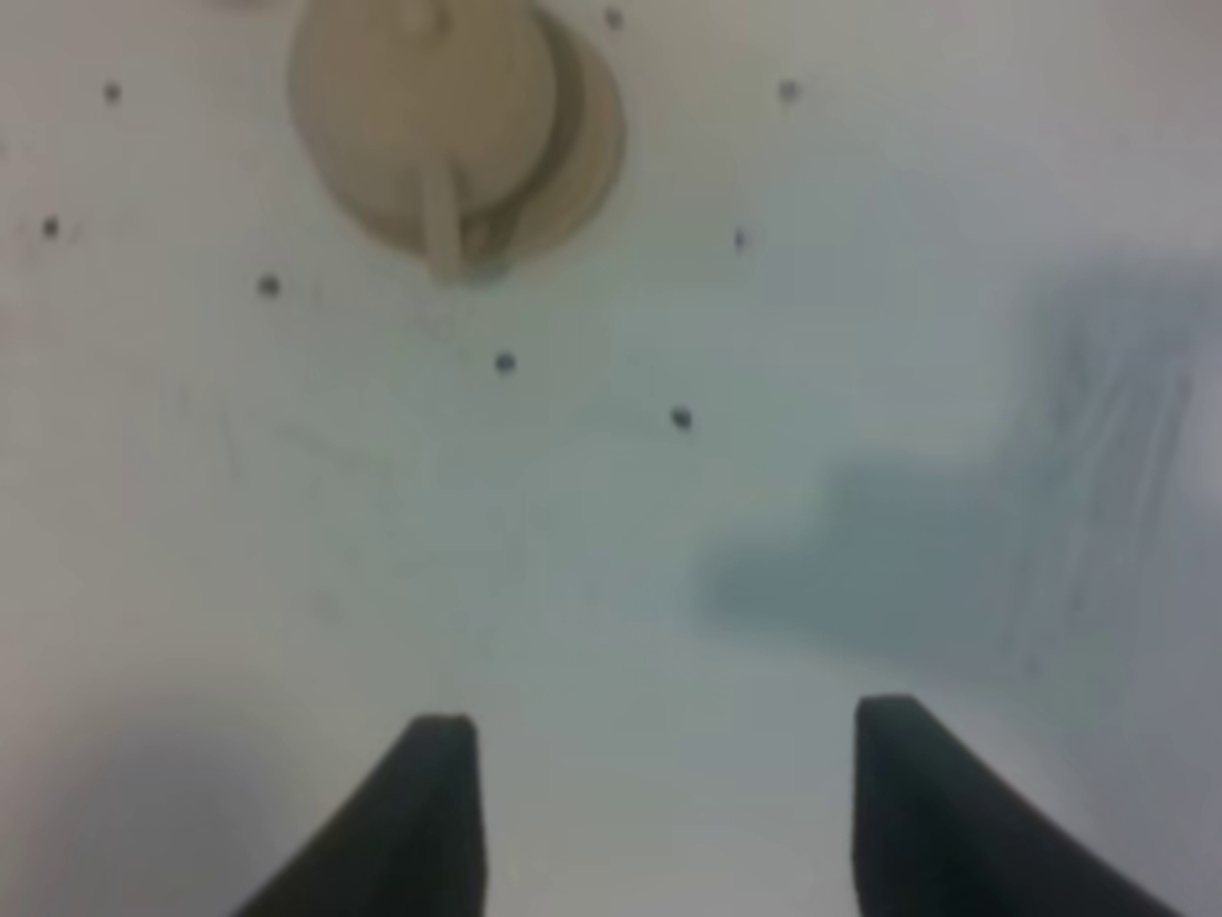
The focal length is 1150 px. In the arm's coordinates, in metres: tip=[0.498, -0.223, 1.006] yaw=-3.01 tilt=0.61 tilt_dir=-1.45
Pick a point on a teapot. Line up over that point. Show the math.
Teapot: pixel (424, 92)
Where the gripper would land: (619, 732)
Offset right in the image ≈ -0.058 m
Offset up in the image ≈ 0.193 m
Image right, in the arm's axes = (cos(yaw), sin(yaw)) = (cos(-3.01), sin(-3.01)) = (-0.991, -0.131)
Image up, in the arm's axes = (-sin(yaw), cos(yaw)) = (0.131, -0.991)
Move = offset right × image right + offset up × image up = -0.058 × (-0.991, -0.131) + 0.193 × (0.131, -0.991) = (0.083, -0.184) m
Target = tip + move = (0.498, -0.223) + (0.083, -0.184) = (0.581, -0.407) m
Distance to move = √(0.083² + (-0.184)²) = 0.202 m
Lined up to begin with (within 0.02 m)? 0.202 ≥ 0.02, so no
